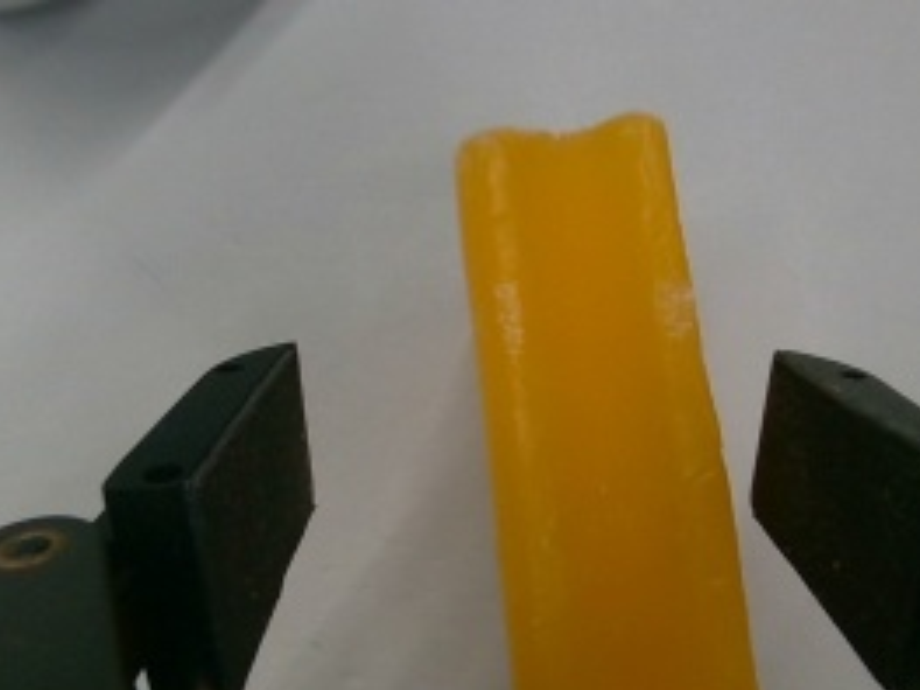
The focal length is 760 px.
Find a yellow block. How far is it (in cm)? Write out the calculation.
Position in the image: (627, 635)
Endpoints: (495, 499), (724, 473)
Span in pixels = √((724 − 495)² + (499 − 473)²) = 230 px
Real span ≈ 2.8 cm
Depth = focal length × real span / span in pixels = 760 × 2.8 / 230 = 9.3 cm
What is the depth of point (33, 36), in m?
0.19
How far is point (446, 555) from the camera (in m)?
0.16
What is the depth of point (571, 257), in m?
0.10
